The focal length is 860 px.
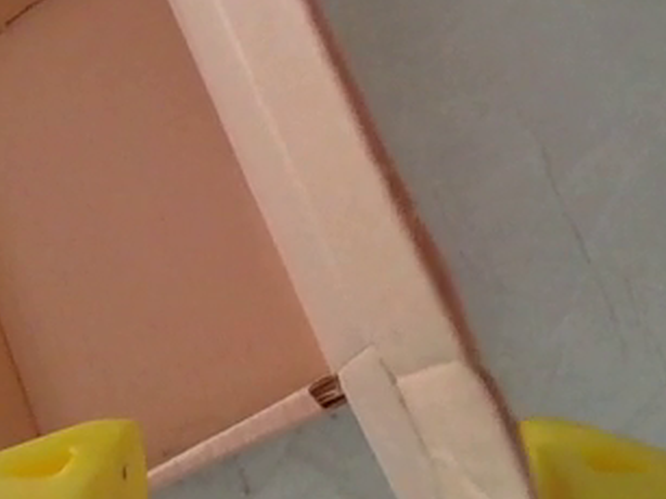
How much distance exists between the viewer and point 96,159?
0.845ft

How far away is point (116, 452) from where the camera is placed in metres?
0.090

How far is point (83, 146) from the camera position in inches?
10.16

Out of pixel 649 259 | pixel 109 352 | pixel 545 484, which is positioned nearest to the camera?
pixel 545 484

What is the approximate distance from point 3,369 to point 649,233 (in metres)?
0.189

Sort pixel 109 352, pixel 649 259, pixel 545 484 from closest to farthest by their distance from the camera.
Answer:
pixel 545 484
pixel 649 259
pixel 109 352

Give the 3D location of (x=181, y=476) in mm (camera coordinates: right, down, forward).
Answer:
(-42, 62, 243)

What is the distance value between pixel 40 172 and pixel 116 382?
0.224ft

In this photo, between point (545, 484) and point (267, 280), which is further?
point (267, 280)

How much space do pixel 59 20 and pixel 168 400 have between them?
122mm

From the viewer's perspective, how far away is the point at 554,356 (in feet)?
0.775

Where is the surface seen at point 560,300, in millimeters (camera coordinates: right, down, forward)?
(62, 13, 237)

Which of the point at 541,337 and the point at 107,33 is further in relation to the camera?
the point at 107,33

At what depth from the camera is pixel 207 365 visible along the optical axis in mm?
250

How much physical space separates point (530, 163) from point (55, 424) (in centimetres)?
15.7

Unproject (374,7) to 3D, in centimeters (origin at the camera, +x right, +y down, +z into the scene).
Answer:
(1.2, -7.2, 24.8)

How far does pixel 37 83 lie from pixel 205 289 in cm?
8.4

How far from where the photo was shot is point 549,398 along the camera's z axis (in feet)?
0.774

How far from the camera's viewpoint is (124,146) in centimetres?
25.6

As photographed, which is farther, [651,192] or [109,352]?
[109,352]

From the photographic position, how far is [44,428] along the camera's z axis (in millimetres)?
257

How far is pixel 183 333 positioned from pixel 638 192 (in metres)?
0.134

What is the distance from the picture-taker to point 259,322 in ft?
0.815
